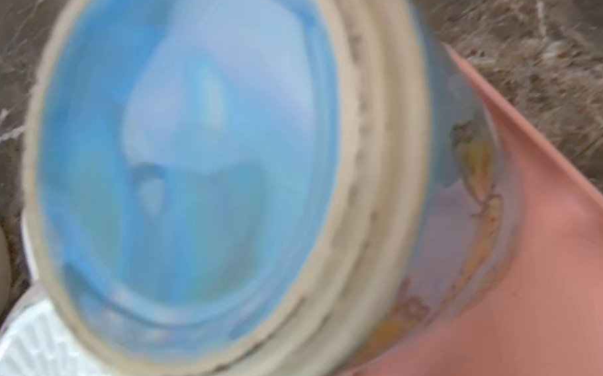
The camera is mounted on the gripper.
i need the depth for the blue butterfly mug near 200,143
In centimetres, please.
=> 7.6 centimetres
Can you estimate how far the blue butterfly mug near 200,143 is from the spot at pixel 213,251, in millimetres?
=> 16 millimetres
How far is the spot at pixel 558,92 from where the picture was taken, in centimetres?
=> 14.8 centimetres
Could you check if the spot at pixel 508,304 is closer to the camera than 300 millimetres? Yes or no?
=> yes
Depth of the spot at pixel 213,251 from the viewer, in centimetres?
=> 7.2 centimetres
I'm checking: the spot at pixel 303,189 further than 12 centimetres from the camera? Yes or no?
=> no
